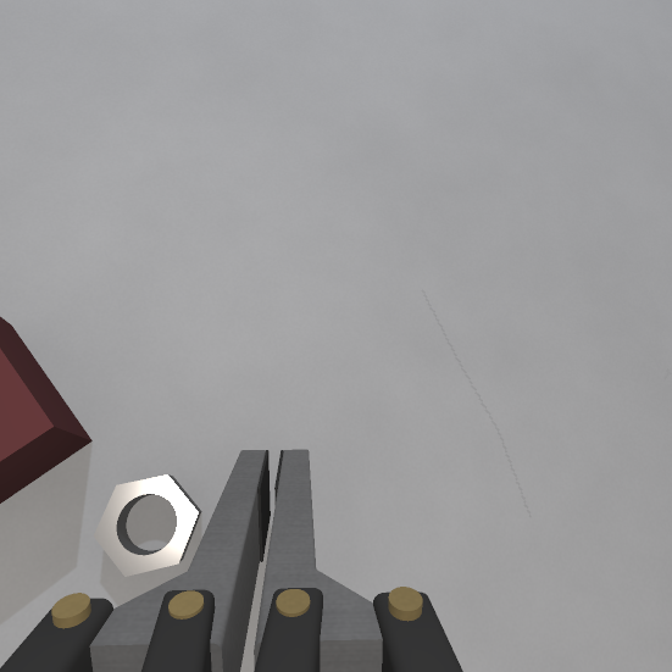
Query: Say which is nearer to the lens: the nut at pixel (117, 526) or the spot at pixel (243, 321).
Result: Pretty sure it's the nut at pixel (117, 526).
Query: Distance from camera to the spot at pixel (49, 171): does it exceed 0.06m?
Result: Yes
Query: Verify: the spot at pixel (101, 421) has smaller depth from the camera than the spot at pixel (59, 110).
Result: Yes
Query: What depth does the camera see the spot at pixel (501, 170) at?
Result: I'd estimate 0.172m.
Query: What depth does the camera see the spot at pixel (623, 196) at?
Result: About 0.178m from the camera.
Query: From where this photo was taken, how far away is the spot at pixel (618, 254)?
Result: About 0.170m.
